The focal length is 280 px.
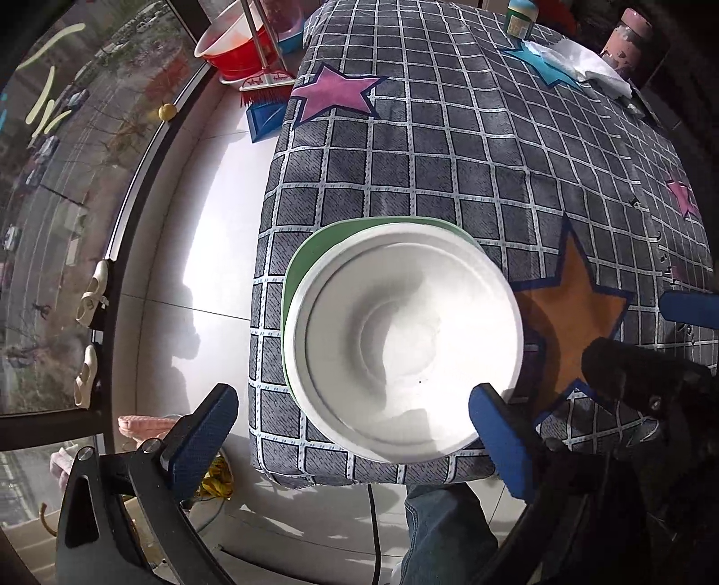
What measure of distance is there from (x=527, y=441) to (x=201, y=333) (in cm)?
92.1

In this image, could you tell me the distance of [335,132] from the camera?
0.233 m

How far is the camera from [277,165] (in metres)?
0.238

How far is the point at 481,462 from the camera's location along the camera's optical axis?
0.177 m

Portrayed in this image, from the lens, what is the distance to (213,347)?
0.791 metres

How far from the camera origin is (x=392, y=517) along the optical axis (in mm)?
685

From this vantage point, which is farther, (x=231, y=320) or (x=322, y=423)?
(x=231, y=320)

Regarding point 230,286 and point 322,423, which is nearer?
point 322,423

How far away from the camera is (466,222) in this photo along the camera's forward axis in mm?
212

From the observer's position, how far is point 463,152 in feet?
0.730

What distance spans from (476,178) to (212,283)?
831 millimetres

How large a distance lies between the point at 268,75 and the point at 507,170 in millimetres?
947

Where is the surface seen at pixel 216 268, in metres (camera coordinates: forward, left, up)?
(0.823, 0.447, 0.124)

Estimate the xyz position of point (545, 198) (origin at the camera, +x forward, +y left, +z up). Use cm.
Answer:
(20.7, -18.9, 10.6)

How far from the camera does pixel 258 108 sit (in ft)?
2.710

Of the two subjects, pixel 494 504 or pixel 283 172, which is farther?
pixel 494 504

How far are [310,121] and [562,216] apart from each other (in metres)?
0.273

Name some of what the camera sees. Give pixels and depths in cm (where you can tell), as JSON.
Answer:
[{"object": "green plate", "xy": [310, 257]}, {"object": "white bowl", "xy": [405, 351], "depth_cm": 17.9}]
